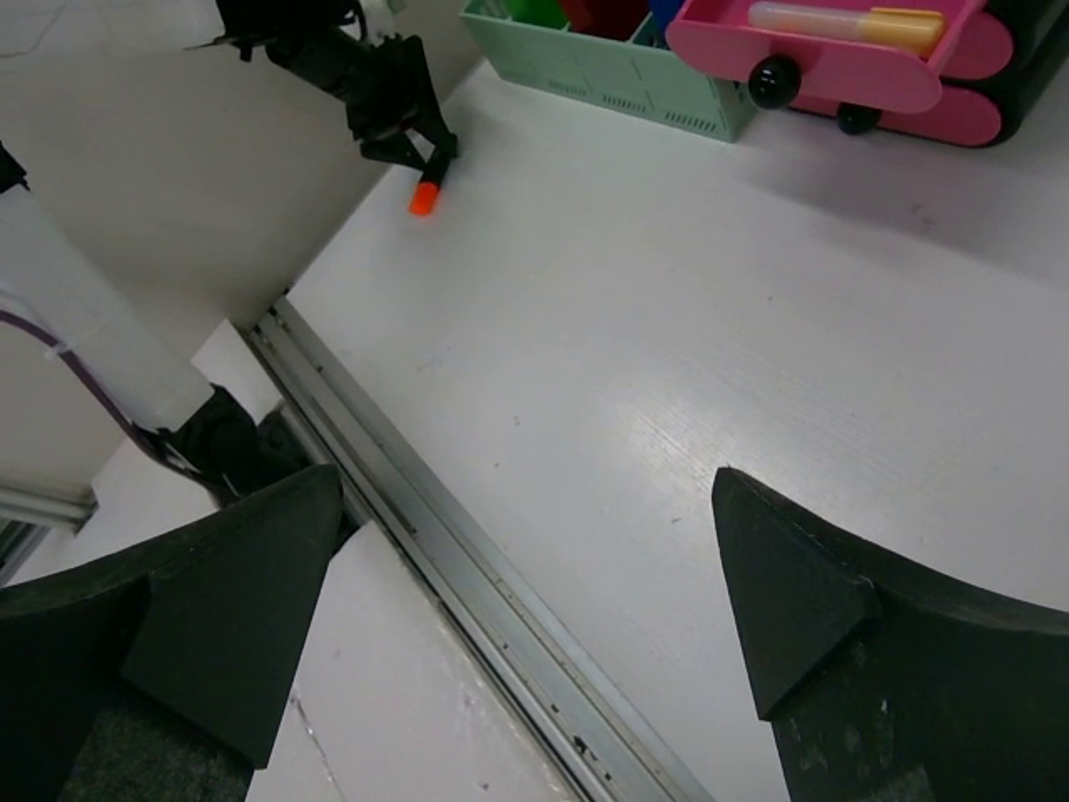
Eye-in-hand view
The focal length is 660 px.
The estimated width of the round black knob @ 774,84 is 2.9 cm.
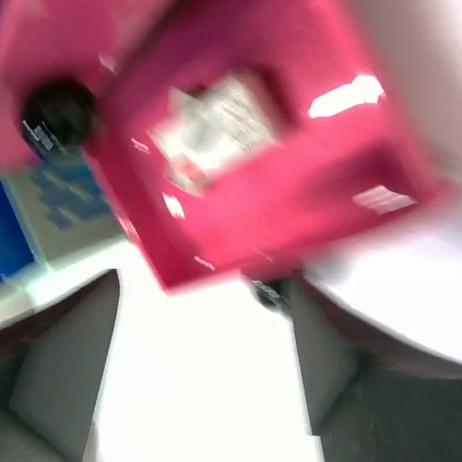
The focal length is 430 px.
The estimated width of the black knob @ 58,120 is 2.8 cm.
